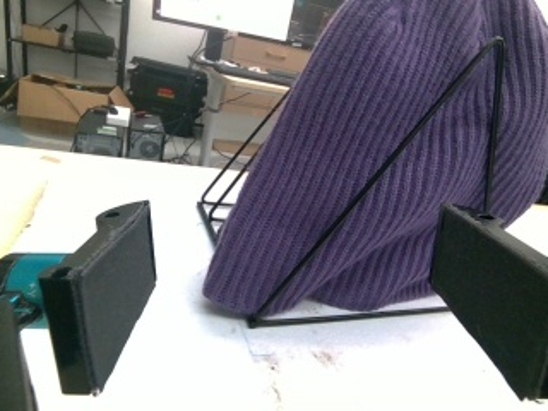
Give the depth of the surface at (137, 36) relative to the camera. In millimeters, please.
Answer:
about 2803 mm
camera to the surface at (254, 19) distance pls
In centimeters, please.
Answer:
about 164.6 cm
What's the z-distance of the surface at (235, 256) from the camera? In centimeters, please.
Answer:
about 21.3 cm
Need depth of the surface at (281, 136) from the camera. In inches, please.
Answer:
about 8.2 in
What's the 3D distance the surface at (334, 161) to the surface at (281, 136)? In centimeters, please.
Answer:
about 3.3 cm
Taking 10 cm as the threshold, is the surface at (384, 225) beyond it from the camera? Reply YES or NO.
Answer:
YES
